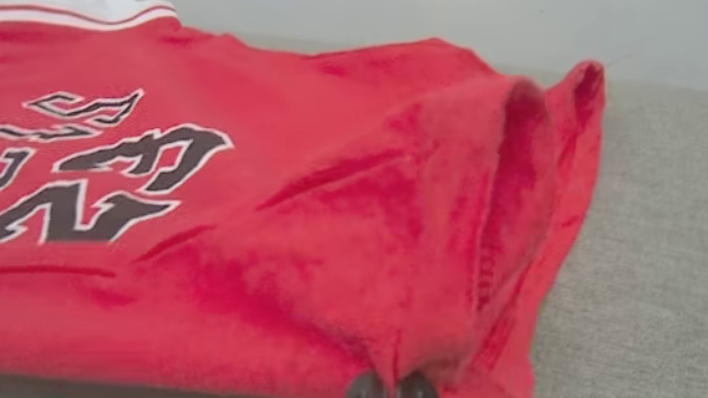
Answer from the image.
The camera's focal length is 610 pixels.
**Question:** What distance separates the spot at pixel (x=82, y=153) from the camera, in centimetres?
**Answer:** 29.3 centimeters.

**Question:** What distance separates the spot at pixel (x=625, y=248) from the camera, in centimetres?
**Answer:** 24.1 centimeters.

**Question:** What distance separates the spot at pixel (x=671, y=372) from the camera, in centimetres?
**Answer:** 19.6 centimeters.

**Question:** What distance separates the spot at pixel (x=222, y=55) from the camera, in centimetres?
**Answer:** 37.0 centimeters.

**Question:** What distance separates the spot at pixel (x=604, y=327) from the camera, in centimetres?
**Answer:** 21.1 centimeters.

**Question:** What distance separates the spot at pixel (x=289, y=152) from the camera, in centimetres?
**Answer:** 27.5 centimeters.

**Question:** what depth is the spot at pixel (x=198, y=47) at
I need it in centimetres.
**Answer:** 38.0 centimeters.

